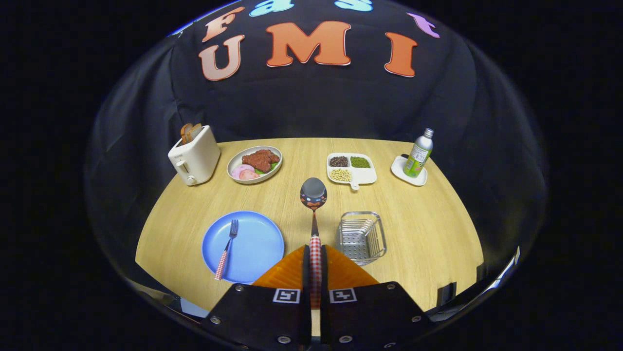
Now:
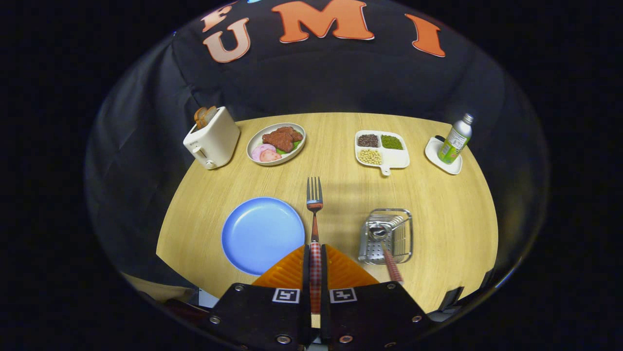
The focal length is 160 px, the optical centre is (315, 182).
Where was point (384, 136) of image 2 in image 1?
[353, 157]
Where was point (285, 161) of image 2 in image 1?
[263, 180]
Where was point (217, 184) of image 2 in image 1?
[197, 199]
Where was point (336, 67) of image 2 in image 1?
[313, 94]
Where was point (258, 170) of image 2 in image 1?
[237, 188]
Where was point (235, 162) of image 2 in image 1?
[215, 180]
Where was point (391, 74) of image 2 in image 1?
[362, 100]
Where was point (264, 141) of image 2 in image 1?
[243, 162]
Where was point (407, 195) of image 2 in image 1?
[376, 206]
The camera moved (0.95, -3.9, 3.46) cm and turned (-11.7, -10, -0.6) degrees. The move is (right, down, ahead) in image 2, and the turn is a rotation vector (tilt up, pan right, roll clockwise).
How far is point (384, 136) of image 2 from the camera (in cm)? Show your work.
Same point in image 1: (353, 157)
Lens distortion: too large to triangulate
Depth by eye ≈ 44.3 cm
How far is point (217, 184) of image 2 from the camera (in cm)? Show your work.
Same point in image 1: (197, 199)
Lens distortion: too large to triangulate
Depth by eye ≈ 44.8 cm
